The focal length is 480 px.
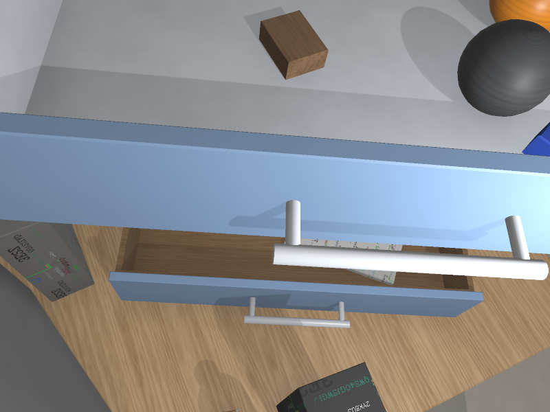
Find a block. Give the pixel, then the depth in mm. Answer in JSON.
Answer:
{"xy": [293, 44], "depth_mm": 351}

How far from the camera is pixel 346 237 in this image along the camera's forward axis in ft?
0.982

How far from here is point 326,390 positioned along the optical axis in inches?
18.55

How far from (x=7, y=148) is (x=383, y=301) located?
54.7 cm

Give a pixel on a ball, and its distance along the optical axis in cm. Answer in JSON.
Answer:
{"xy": [506, 68], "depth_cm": 31.2}

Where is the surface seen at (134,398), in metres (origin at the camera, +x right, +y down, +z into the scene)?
(-0.189, 0.259, 0.641)

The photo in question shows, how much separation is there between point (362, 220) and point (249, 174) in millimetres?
81

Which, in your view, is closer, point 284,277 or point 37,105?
point 37,105

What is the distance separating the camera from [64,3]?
372 mm

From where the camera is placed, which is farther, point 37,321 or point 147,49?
point 37,321

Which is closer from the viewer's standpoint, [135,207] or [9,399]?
[135,207]

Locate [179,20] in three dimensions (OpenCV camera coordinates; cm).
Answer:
(-7.5, -14.7, 37.6)

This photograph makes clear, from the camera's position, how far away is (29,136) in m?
0.210

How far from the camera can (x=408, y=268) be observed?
0.246 metres

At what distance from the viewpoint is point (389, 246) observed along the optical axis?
761 millimetres

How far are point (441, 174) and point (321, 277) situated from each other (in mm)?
521

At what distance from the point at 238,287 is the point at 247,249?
0.421ft

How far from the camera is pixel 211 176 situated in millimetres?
236

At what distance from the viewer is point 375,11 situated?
1.326ft
